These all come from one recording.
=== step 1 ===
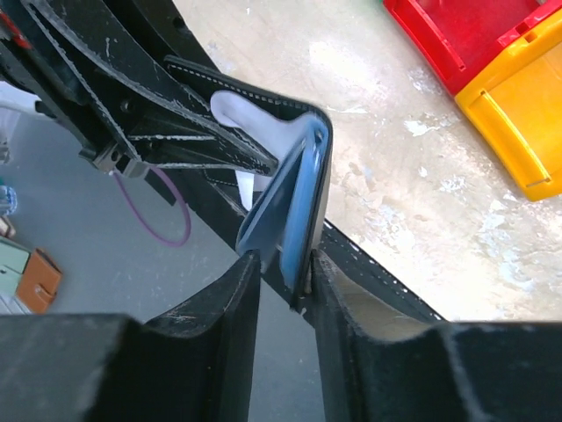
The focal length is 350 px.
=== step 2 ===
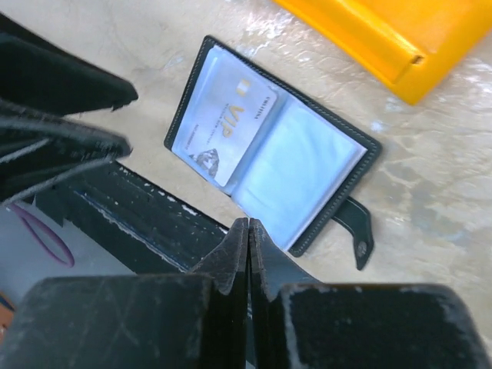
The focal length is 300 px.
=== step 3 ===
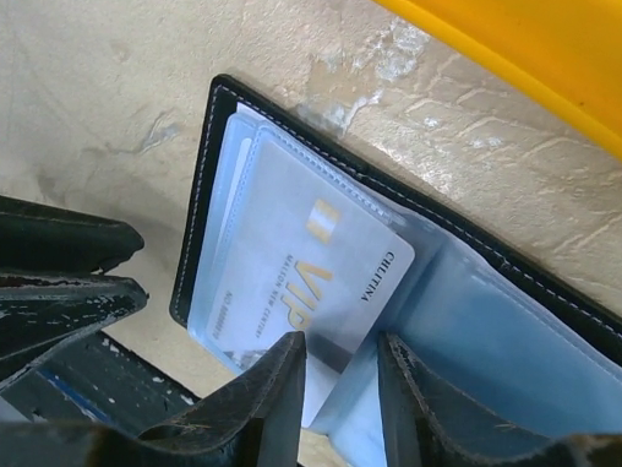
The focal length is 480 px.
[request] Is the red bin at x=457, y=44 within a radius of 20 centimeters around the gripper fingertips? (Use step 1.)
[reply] No.
